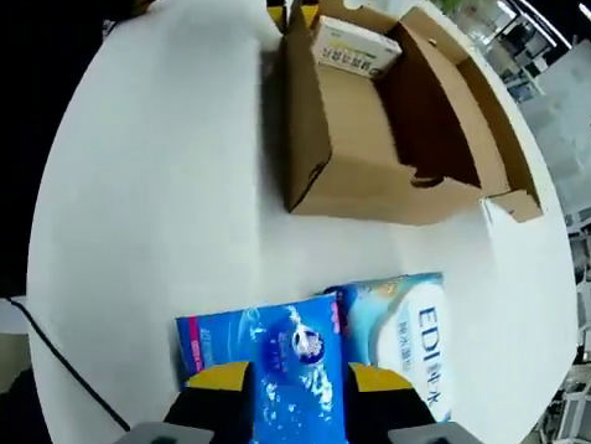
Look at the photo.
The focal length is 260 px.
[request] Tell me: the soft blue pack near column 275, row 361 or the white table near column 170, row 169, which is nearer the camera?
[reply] The soft blue pack is in front.
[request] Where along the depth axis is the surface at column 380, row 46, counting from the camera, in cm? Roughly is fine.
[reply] 28cm, roughly.
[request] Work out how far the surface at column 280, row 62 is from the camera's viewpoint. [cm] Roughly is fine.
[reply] Maybe 30cm.
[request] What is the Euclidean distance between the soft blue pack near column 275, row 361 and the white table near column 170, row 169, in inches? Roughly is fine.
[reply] About 7in.
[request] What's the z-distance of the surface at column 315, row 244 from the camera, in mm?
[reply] Roughly 225mm from the viewpoint.
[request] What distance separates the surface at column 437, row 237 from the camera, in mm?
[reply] 275mm or so.
